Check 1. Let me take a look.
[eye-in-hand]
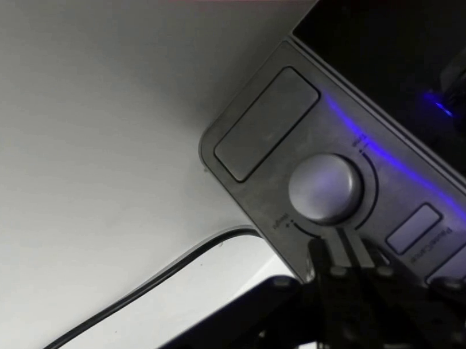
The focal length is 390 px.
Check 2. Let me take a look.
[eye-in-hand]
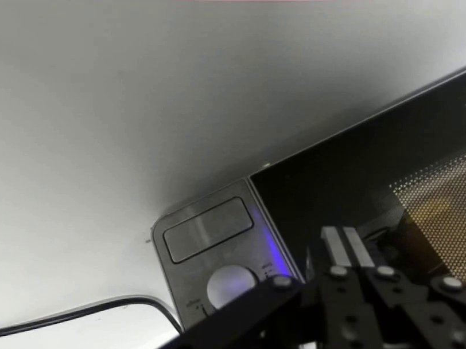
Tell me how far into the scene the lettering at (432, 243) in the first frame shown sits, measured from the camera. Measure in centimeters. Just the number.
16

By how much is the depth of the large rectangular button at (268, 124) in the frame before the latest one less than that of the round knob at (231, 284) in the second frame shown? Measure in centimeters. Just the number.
4

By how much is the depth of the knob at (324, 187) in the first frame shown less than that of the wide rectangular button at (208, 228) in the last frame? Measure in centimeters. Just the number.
10

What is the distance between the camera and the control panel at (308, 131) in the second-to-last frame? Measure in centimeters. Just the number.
19

